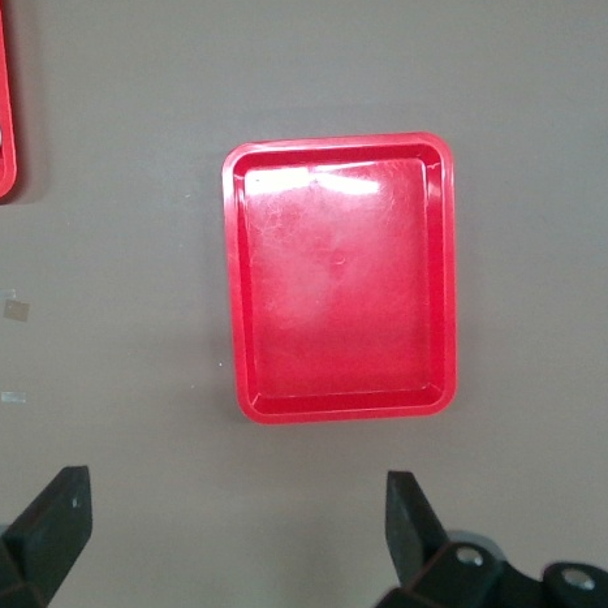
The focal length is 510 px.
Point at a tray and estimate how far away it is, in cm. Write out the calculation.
Position in the image: (339, 224)
Endpoints: (335, 138), (351, 418)
Size in pixels = √((351 − 335)² + (418 − 138)²) = 280 px
Real size ≈ 33.0 cm
Distance from the camera = focal length × real size ÷ size in pixels = 510 × 33.0 ÷ 280 = 60.1 cm
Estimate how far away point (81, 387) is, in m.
0.638
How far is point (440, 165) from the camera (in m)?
0.577
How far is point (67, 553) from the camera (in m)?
0.134
